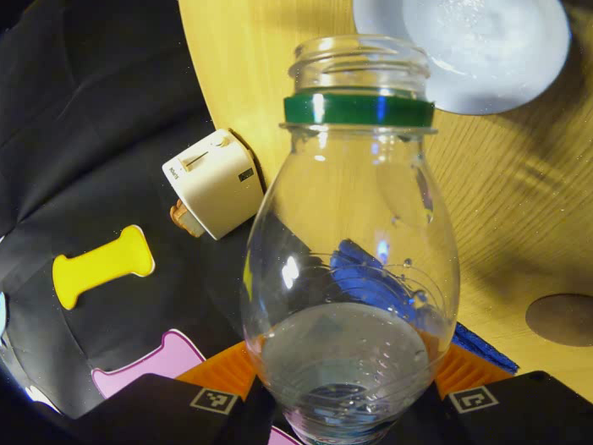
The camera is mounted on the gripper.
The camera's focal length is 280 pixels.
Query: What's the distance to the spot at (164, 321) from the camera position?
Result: I'd say 51.4 cm.
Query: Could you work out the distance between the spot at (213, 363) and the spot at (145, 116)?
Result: approx 68.5 cm
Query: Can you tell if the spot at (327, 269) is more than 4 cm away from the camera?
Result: Yep.
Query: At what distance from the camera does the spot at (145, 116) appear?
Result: Maybe 55.8 cm.
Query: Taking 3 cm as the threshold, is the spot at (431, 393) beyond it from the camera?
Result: Yep.
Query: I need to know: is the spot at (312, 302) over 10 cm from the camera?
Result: Nope.
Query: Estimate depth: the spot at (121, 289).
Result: The camera is 50.6 cm from the spot at (121, 289).
